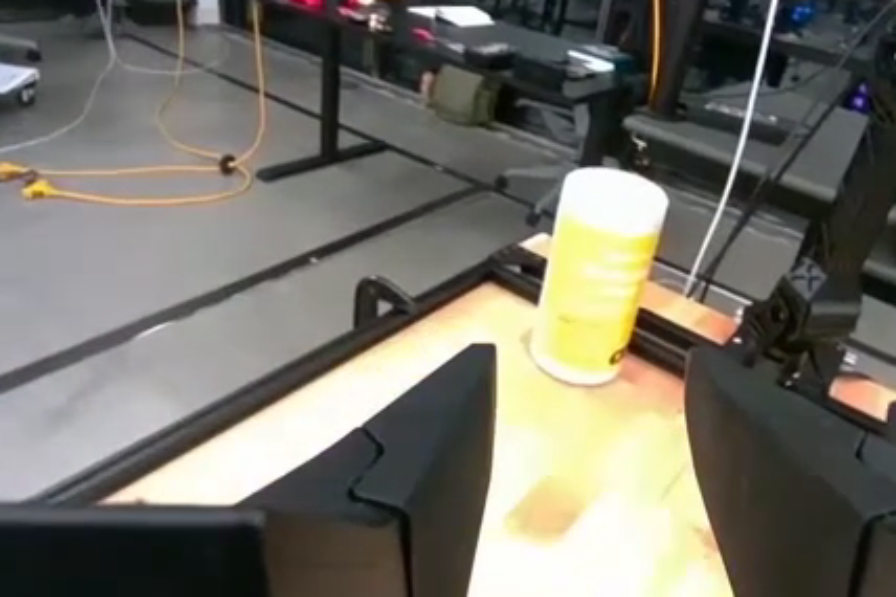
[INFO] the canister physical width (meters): 0.102
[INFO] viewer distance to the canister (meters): 0.679
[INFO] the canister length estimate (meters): 0.237
